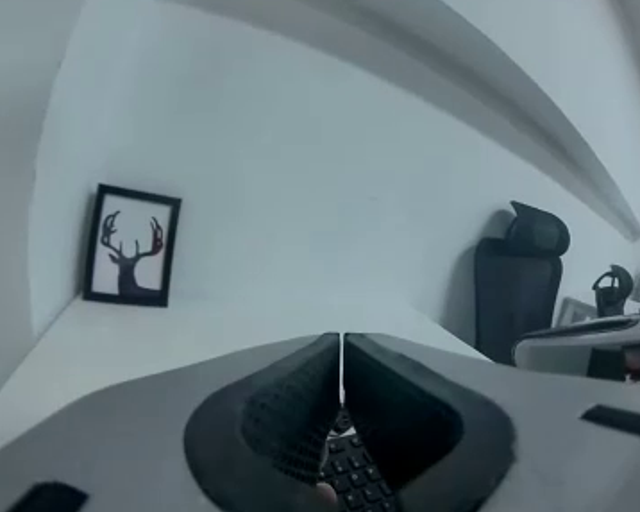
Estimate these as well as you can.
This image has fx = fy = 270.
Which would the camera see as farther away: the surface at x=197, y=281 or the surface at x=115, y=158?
surface at x=197, y=281
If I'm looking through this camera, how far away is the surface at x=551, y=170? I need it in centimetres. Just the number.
91.5
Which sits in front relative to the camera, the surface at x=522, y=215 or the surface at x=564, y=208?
surface at x=522, y=215
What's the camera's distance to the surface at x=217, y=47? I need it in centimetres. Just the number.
39.7
